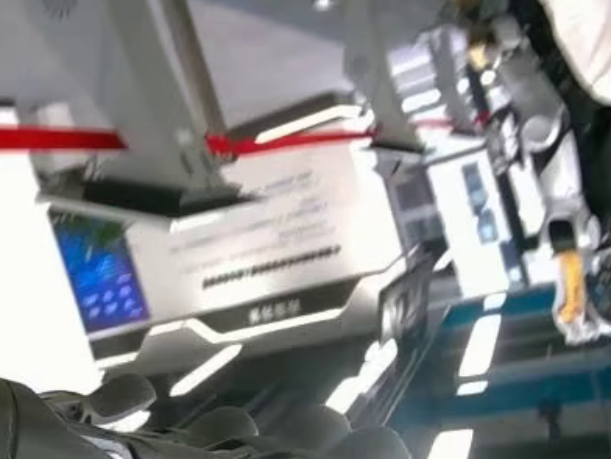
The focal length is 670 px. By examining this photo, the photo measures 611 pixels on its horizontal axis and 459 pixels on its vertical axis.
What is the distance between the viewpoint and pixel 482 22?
6.171ft

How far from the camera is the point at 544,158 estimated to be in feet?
6.05

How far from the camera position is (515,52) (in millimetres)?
1846

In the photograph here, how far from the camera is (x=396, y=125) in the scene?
3485 mm

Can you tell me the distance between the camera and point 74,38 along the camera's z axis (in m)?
1.36
